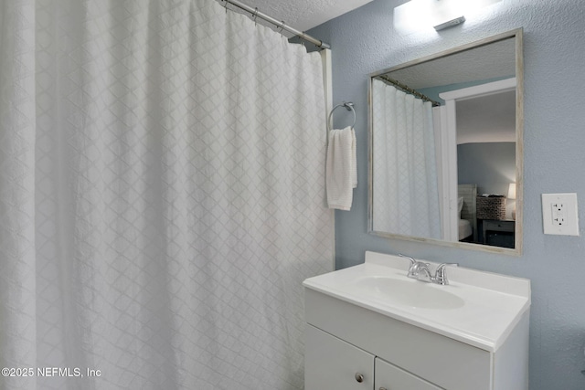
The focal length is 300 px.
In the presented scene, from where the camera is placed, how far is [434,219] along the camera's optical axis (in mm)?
1446

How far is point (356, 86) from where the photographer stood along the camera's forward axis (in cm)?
175

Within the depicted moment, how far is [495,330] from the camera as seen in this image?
2.90ft

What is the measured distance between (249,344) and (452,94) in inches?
58.8

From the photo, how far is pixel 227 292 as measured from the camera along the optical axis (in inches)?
53.9

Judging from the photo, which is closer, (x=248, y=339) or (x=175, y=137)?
(x=175, y=137)

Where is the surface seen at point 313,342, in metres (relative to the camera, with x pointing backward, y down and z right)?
(-1.33, 0.65, 0.09)

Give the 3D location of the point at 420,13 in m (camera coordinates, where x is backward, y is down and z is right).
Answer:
(-1.43, -0.85, 0.60)

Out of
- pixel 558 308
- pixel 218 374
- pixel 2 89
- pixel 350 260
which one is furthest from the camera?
pixel 350 260

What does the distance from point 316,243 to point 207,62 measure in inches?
43.0

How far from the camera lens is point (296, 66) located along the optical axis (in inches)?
65.7

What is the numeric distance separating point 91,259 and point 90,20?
80 cm

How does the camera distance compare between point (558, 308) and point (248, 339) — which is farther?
point (248, 339)

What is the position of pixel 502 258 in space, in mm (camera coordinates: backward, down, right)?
(-1247, 258, 859)

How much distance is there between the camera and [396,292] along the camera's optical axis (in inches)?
55.8

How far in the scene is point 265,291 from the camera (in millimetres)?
1513

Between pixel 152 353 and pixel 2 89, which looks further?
pixel 152 353

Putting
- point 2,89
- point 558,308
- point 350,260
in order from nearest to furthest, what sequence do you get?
1. point 2,89
2. point 558,308
3. point 350,260

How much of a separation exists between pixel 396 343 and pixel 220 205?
2.83 feet

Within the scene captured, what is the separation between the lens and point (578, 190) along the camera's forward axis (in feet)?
3.52

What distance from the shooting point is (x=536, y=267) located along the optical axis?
1.17 metres

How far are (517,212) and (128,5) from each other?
5.45 feet

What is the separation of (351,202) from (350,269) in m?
0.37
